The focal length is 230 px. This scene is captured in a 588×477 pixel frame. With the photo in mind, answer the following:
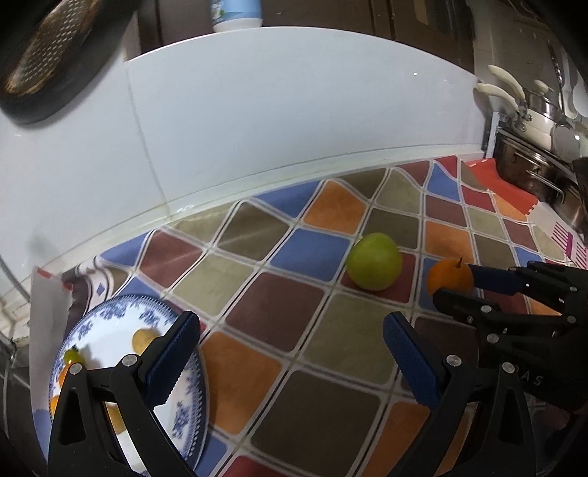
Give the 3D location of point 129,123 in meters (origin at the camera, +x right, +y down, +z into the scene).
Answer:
(-0.174, -0.136, 0.168)

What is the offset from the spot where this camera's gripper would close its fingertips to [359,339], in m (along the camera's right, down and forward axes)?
(0.053, 0.036, 0.030)

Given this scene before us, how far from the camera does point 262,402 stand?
13.0 cm

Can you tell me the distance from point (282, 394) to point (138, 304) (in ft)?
0.547

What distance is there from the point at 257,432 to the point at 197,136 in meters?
0.279

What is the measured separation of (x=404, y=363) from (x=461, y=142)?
1.747 feet

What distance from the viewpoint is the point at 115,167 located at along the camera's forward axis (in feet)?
0.619

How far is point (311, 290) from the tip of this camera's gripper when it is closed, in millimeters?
75

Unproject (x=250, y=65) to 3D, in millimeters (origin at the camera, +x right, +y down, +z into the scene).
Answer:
(-44, -199, 183)

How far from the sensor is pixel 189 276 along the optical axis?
0.755ft

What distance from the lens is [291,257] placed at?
238 mm

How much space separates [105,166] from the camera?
0.181 m

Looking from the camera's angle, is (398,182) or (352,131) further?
(398,182)

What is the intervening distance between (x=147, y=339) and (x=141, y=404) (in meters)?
0.132

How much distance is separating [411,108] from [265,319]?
376 mm

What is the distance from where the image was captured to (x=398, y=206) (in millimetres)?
291

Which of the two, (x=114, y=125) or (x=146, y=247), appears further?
(x=146, y=247)

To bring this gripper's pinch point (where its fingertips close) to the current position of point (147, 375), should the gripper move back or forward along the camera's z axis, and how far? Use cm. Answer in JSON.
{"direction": "back", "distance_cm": 7.3}

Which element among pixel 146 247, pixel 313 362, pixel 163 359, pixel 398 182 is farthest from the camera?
pixel 398 182

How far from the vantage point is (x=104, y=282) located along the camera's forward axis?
0.227m

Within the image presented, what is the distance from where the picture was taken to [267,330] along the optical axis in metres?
0.175

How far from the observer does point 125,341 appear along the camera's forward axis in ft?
0.537

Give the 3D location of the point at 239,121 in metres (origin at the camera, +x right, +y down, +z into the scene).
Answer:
(-0.058, -0.144, 0.221)

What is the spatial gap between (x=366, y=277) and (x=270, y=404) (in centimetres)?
12.2

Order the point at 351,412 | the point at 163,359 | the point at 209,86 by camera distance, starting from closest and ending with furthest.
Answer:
the point at 163,359 < the point at 351,412 < the point at 209,86

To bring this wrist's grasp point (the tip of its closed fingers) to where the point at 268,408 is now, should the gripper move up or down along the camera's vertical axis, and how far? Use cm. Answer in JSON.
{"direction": "down", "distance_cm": 7.5}

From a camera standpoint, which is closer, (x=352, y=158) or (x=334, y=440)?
(x=334, y=440)
